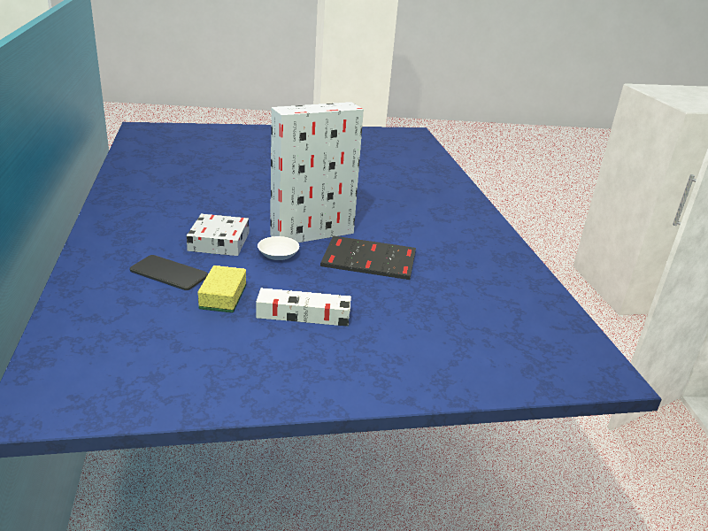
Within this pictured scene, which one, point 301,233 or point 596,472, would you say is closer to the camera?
point 301,233

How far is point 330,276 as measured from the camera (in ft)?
4.38

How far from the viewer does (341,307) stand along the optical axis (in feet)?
3.83

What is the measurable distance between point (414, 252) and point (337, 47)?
1324mm

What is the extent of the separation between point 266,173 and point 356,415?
1005 mm

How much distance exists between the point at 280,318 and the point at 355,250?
31.4 cm

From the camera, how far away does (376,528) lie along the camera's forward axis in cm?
161.3

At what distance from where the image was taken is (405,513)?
1.66 m

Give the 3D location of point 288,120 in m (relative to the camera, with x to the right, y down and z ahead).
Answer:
(-0.134, -0.298, 1.303)

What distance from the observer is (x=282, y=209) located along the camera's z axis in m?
1.40

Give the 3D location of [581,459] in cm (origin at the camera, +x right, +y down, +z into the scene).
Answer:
(67.5, 57.6, 187.4)

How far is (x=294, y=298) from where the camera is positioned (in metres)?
1.18

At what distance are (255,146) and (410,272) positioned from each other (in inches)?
34.47

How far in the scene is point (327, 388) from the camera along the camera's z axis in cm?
102.3

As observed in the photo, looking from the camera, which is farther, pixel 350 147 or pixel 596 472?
pixel 596 472

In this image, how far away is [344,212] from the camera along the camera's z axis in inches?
58.19

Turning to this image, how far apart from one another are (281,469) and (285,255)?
0.72m

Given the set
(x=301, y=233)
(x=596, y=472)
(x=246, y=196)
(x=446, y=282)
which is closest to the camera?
(x=446, y=282)

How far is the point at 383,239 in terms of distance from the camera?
1505mm

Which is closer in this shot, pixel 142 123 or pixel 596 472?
pixel 596 472

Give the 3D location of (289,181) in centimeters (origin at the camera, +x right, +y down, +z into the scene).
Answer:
(-13.9, -18.1, 137.2)

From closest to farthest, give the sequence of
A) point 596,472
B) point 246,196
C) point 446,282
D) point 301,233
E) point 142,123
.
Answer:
point 446,282 < point 301,233 < point 246,196 < point 596,472 < point 142,123

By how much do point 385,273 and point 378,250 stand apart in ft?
0.32
